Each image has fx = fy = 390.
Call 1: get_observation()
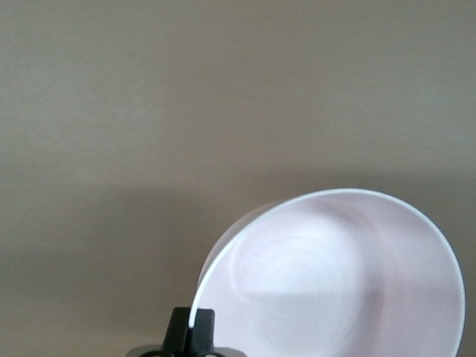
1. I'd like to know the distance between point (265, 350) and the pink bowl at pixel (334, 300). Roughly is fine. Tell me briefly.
Roughly 4 cm in a straight line.
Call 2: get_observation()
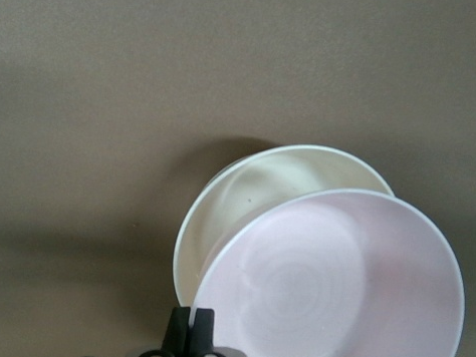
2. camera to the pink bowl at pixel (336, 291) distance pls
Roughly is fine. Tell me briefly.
Maybe 18 cm.
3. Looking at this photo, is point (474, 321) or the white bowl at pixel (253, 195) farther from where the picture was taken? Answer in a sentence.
That would be point (474, 321).
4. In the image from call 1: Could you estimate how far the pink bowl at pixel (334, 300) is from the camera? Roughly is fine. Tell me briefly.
Roughly 18 cm from the viewpoint.
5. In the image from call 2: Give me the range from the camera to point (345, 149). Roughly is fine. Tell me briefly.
23 cm, roughly.
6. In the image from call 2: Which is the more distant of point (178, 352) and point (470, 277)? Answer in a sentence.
Point (470, 277) lies farther out.
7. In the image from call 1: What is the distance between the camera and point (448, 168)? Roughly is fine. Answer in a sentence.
Point (448, 168) sits about 32 cm away.
